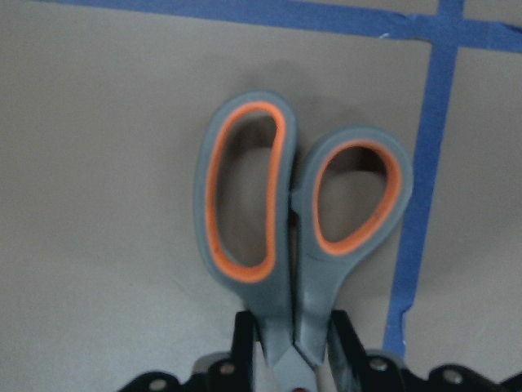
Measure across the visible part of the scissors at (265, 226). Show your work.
Physical size ≈ 6.6 cm
Edge pixels: (194, 192), (351, 269)
Size in the image = √((351 - 194)² + (269 - 192)²) = 175 px
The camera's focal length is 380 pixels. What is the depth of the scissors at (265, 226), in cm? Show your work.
Depth = focal length × physical size / size in the image = 380 × 6.6 / 175 = 14.3 cm
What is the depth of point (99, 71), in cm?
14.7
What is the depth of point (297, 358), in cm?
14.5
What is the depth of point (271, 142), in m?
0.148
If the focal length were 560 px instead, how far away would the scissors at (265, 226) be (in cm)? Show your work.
Depth = focal length × physical size / size in the image = 560 × 6.6 / 175 = 21.1 cm
